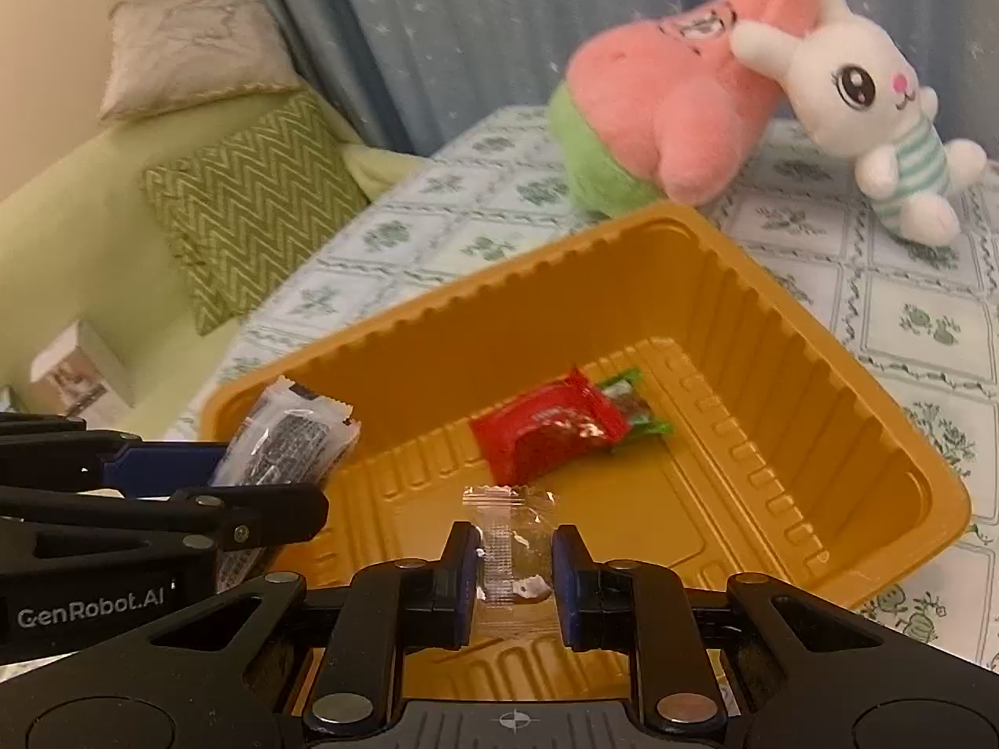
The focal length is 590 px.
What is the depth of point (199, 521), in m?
0.123
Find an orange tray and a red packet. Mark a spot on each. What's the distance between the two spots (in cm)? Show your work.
Orange tray: at (792, 469), depth: about 23.1 cm
Red packet: at (561, 419), depth: about 25.7 cm
Difference across the image: about 10.0 cm
Depth difference = 25.7 - 23.1 = 2.6 cm
Distance = sqrt(difference across the image^2 + depth difference^2) = sqrt(10.0^2 + 2.6^2) = 10.3 cm
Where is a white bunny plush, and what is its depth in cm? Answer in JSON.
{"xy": [849, 83], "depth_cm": 27.3}
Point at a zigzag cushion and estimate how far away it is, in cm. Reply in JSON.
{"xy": [247, 207], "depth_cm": 100.1}
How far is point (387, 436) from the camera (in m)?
0.304
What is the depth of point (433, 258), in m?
0.425
